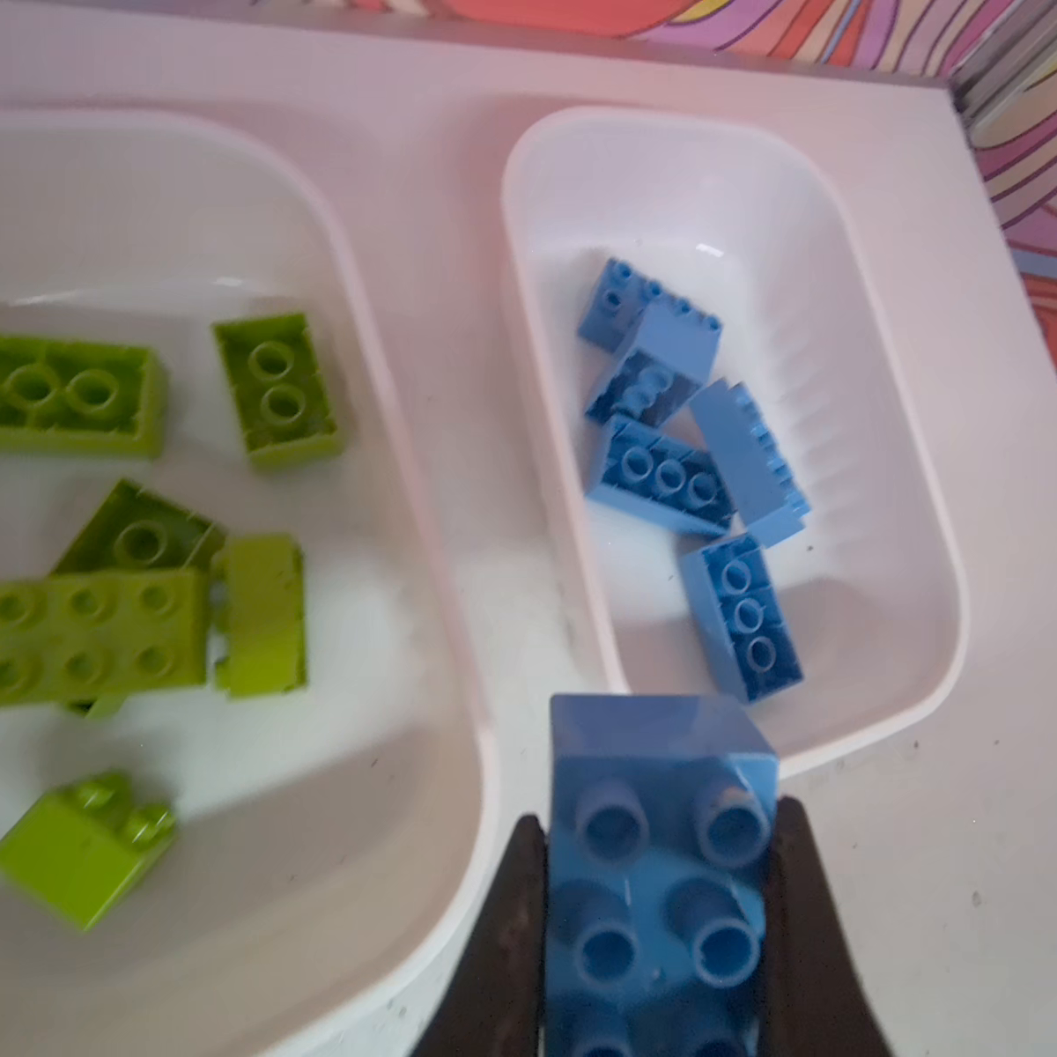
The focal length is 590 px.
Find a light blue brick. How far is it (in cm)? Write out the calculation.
Location: (662, 765)
Opposite edges: (548, 874), (763, 879)
Span in the image = sqrt((763 - 548)**2 + (879 - 874)**2) = 215 px
Real span ~ 2.9 cm
Depth = focal length * real span / span in the image = 590 * 2.9 / 215 = 8.0 cm
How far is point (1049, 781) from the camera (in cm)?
32.2
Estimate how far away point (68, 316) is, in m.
0.212
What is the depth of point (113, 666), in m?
0.161
